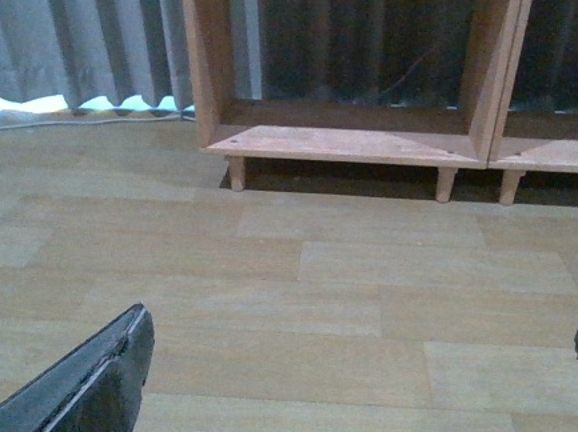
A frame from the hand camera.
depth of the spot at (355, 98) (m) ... 1.328
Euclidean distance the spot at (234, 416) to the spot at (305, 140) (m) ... 0.645
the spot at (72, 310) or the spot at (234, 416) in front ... spot at (234, 416)
